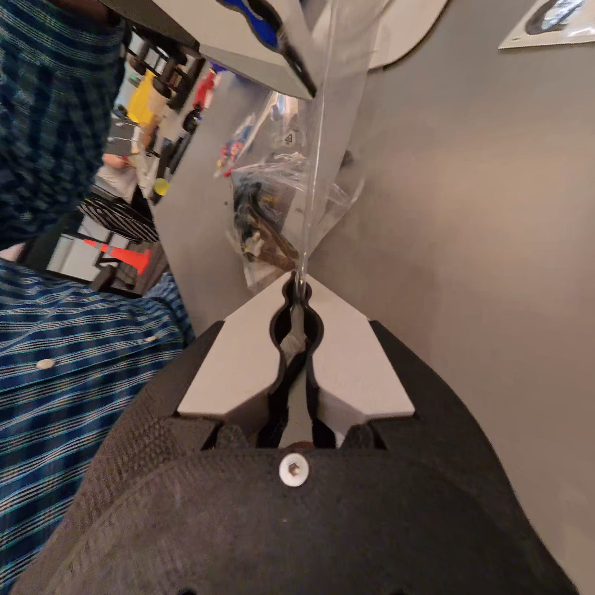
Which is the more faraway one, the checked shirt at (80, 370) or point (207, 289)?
point (207, 289)
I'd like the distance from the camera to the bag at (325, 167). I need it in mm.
roughly 116 millimetres
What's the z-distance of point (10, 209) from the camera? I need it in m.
roughly 0.284 metres
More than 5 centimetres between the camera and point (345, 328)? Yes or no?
yes
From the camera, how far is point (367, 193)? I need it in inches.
roughly 7.9 inches
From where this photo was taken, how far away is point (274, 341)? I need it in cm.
roughly 8.6 centimetres
